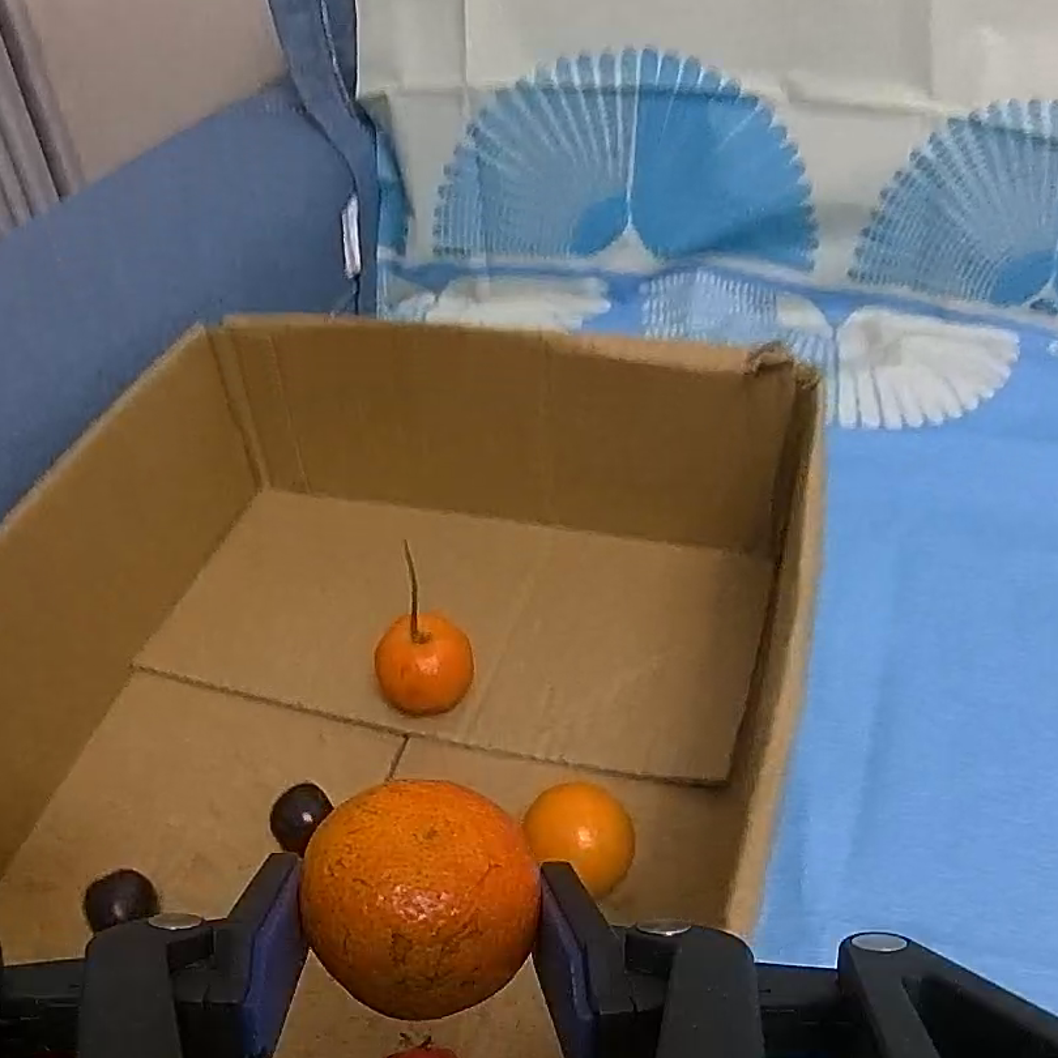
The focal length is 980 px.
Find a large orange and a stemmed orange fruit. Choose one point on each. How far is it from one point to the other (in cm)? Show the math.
Large orange: pixel (417, 896), depth ~ 12.2 cm
Stemmed orange fruit: pixel (423, 662), depth ~ 37.1 cm
Gap across the image ~ 2.8 cm
Depth gap = 37.1 - 12.2 = 24.9 cm
Straight-line distance = sqrt(gap across the image**2 + depth gap**2) = sqrt(2.8**2 + 24.9**2) = 25.1 cm
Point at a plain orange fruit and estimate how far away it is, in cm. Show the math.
Position in the image: (583, 832)
Edge pixels: (533, 800), (633, 862)
Apparent size = sqrt((633 - 533)**2 + (862 - 800)**2) = 118 px
Physical size ~ 3.8 cm
Distance = focal length * physical size / apparent size = 980 * 3.8 / 118 = 31.6 cm
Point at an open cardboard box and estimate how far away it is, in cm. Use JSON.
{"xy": [792, 613], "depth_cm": 26.6}
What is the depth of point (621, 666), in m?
0.389
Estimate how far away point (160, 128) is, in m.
0.931
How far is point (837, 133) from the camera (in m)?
0.523
